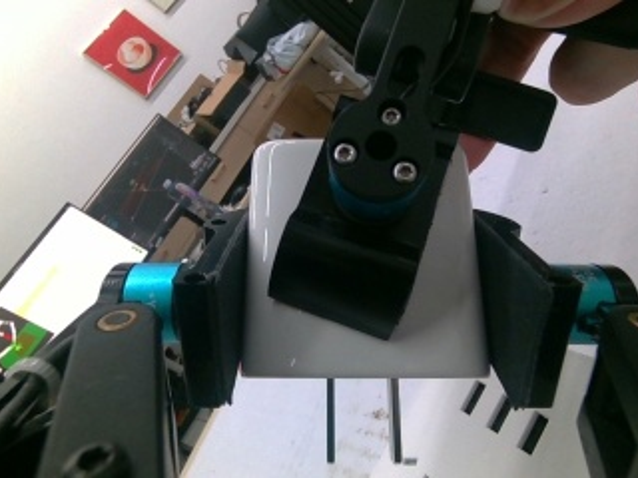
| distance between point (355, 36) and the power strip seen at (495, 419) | 1.307 metres. |
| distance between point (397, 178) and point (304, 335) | 0.032 metres. |
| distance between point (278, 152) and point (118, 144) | 2.772 metres. |
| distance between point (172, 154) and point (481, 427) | 1.803 metres. |
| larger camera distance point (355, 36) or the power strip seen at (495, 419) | Point (355, 36). |
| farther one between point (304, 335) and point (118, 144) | Point (118, 144). |
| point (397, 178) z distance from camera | 0.068 metres. |
